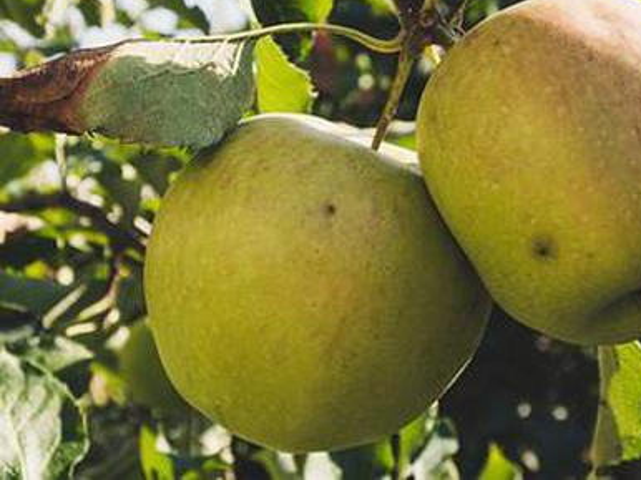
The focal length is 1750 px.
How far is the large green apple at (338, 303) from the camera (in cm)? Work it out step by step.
Opposite edges: (143, 295), (488, 295)
Actual span ≈ 6.9 cm
Span in pixels = 488 − 143 = 345 px
Depth = focal length × actual span / span in pixels = 1750 × 6.9 / 345 = 35.0 cm
